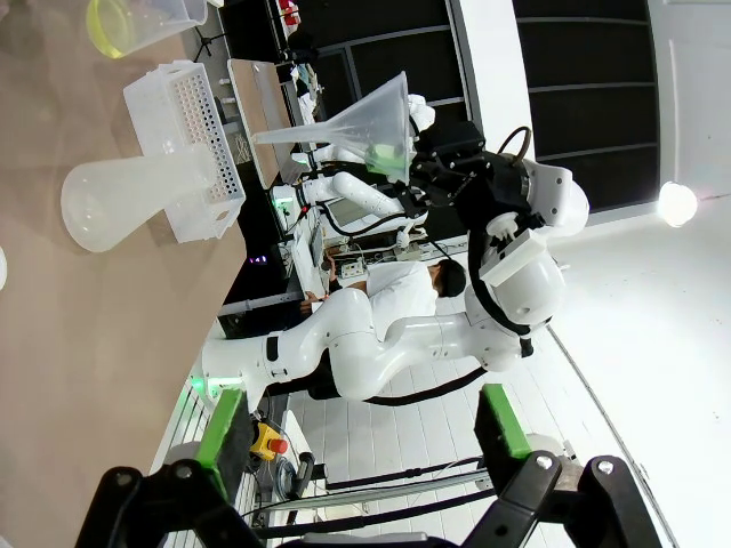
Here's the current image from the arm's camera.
**Estimate the real-world distance between point (665,27) and point (709,355). Answer in m. Answer in a sentence.**
From point (665,27) to point (709,355) it is 4.24 meters.

**Report the depth value at point (711,272). Answer in m. Answer in a sentence.**
Point (711,272) is at a depth of 3.56 meters.

**how far away is point (665,27) from the camera in this shot
Answer in m. Answer in a sentence.**
Relative to the camera, point (665,27) sits at a depth of 3.64 meters.

**Can you measure point (296,470) to point (67,128) in m? Answer in a sentence.**
The distance separating point (296,470) and point (67,128) is roughly 1.05 meters.

**Point (203,161) and point (709,355): which one is nearer to the camera? Answer in a sentence.**
In the comparison between point (203,161) and point (709,355), the closer to the camera is point (203,161).

**Measure point (552,385) to point (711,272), straight line. Answer in m. Answer in a sentence.**
The segment joining point (552,385) and point (711,272) has a length of 2.69 meters.

